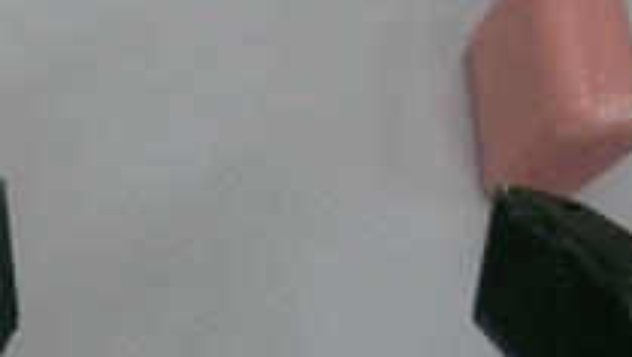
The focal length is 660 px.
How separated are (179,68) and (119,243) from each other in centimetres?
7.4

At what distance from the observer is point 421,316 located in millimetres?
217

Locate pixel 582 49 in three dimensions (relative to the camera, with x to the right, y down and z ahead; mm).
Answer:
(78, -38, 216)

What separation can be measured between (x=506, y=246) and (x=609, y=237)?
0.015m

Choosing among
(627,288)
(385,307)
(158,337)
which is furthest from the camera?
(385,307)

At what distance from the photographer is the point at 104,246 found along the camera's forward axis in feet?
0.660

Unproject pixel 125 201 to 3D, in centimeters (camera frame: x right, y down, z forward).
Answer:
(-6.3, 0.7, 21.0)

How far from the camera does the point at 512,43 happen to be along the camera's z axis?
0.239 m

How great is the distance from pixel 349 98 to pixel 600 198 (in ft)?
0.322

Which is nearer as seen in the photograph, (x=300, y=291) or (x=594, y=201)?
(x=300, y=291)

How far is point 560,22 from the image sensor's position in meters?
0.222

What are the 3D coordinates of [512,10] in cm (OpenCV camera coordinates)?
(6.5, -5.6, 24.3)

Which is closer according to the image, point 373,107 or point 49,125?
point 49,125

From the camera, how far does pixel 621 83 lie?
0.687ft

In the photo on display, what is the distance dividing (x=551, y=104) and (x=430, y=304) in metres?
0.071

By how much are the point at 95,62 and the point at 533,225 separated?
18.2cm

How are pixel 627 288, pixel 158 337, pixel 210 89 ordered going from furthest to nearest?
1. pixel 210 89
2. pixel 158 337
3. pixel 627 288

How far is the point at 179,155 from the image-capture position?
22.4 centimetres

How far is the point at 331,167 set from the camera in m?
0.236

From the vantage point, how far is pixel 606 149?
209 mm

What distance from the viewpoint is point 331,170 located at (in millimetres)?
235

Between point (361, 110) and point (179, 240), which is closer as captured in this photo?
point (179, 240)
